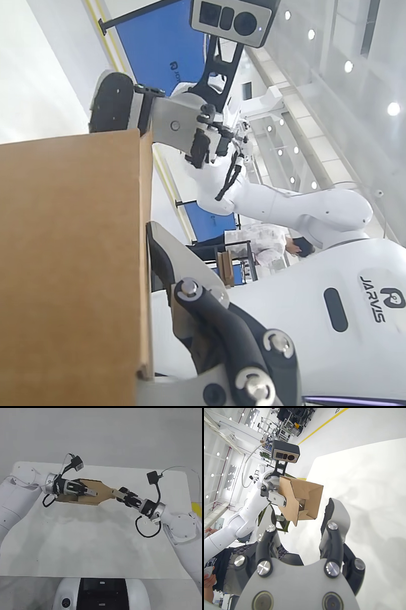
Looking at this photo, what's the depth of point (319,102) (m)?
6.31
Looking at this photo, what's the depth of point (161,83) (m)?
2.94
Looking at this photo, what's the depth of point (203,271) (m)?
0.10
Looking at this photo, what's the depth of point (135,32) (m)?
2.53
Looking at this photo, what's the depth of point (269,150) (m)?
6.54
Looking at this photo, what's the depth of point (401,377) (m)?
0.33
If I'm looking through this camera, how far away is point (392,356) (m)?
0.34
